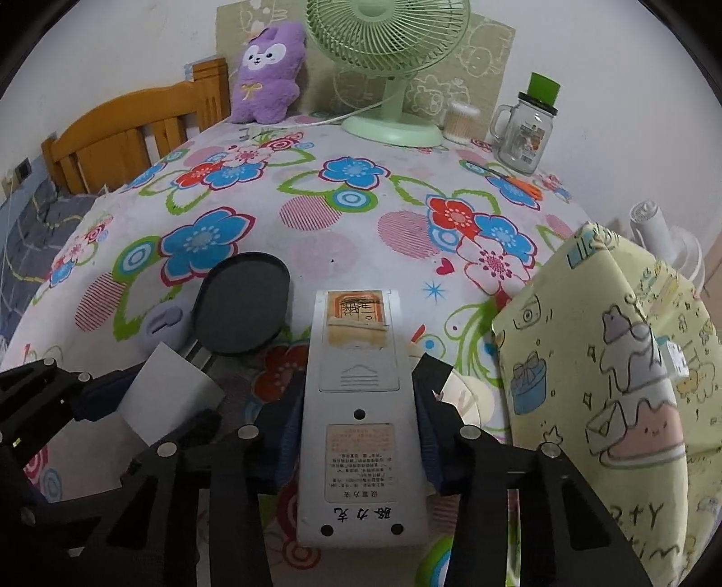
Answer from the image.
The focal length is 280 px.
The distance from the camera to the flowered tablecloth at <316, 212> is 23 centimeters.
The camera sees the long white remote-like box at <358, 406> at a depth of 10 centimeters.
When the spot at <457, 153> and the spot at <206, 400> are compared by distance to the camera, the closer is the spot at <206, 400>.
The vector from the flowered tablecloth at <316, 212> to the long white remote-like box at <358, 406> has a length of 18 centimeters.
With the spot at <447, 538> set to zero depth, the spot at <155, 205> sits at 13 centimeters.
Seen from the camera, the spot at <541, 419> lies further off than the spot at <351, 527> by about 3 centimeters.
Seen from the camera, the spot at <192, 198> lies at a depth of 23 centimeters.
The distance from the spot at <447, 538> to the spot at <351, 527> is 6 centimeters.
